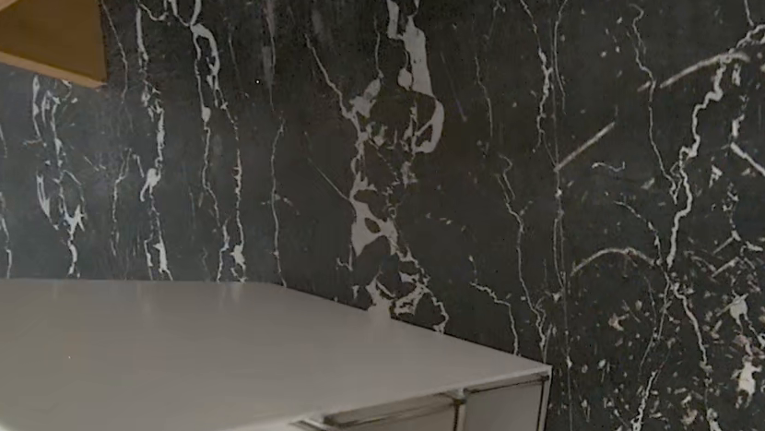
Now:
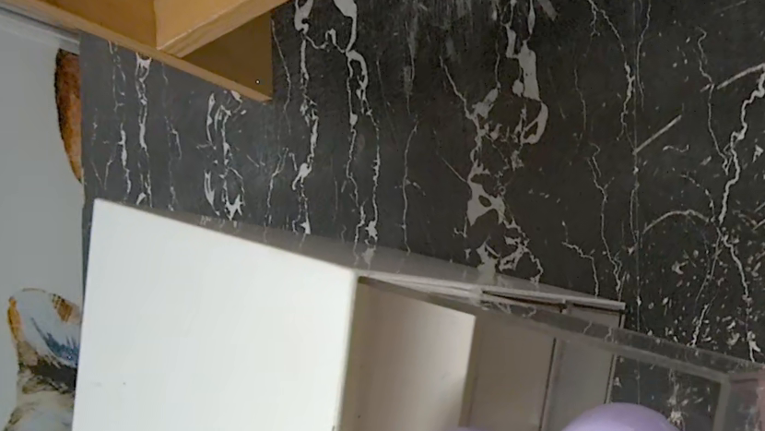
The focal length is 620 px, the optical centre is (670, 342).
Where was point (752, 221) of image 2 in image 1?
[710, 265]
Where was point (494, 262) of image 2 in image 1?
[388, 304]
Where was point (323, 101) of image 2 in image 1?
[168, 89]
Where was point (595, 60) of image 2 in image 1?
[501, 45]
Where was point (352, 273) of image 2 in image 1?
out of view
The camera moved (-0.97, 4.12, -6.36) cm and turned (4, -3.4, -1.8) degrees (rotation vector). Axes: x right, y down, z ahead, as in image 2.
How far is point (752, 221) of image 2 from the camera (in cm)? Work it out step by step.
Match in image 1: (710, 265)
Lens distortion: small, but non-square pixels can throw off triangulation
Estimated depth ≈ 27.3 cm
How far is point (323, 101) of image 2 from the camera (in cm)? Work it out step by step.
Match in image 1: (168, 89)
Lens distortion: small, but non-square pixels can throw off triangulation
Estimated depth ≈ 41.4 cm
